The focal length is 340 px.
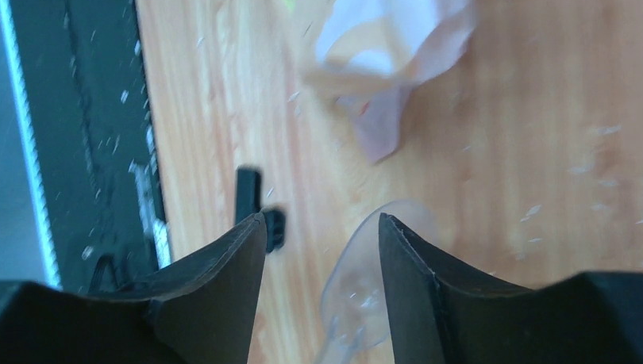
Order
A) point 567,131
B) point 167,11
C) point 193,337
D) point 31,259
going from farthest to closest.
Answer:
point 31,259
point 167,11
point 567,131
point 193,337

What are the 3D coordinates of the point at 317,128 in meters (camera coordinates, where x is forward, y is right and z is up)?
(0.281, -0.003, 0.044)

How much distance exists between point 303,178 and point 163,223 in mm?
135

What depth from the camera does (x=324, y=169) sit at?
0.929 ft

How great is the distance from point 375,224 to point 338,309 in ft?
0.266

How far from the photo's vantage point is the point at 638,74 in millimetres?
246

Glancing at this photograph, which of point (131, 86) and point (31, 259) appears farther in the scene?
point (31, 259)

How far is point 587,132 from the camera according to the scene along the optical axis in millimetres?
254

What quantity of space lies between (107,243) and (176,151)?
0.110 meters

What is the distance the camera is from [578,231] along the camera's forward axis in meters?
0.260

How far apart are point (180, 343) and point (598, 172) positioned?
30.7cm

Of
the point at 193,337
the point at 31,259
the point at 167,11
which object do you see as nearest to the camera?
the point at 193,337

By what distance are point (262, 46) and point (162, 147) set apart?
0.125 metres

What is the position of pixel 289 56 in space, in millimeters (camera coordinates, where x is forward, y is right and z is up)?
(278, -26, 103)

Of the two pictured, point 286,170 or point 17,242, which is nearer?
point 286,170

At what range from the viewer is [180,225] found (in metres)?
0.305

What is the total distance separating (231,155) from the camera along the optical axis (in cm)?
29.3

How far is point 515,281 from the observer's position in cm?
27.0

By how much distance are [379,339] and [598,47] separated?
28.3 cm

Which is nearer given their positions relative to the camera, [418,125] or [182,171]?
[418,125]

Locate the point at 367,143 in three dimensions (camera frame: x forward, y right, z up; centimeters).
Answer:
(27.7, 3.7, 3.1)

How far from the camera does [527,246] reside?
26.7 centimetres

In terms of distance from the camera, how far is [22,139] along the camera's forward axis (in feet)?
1.030
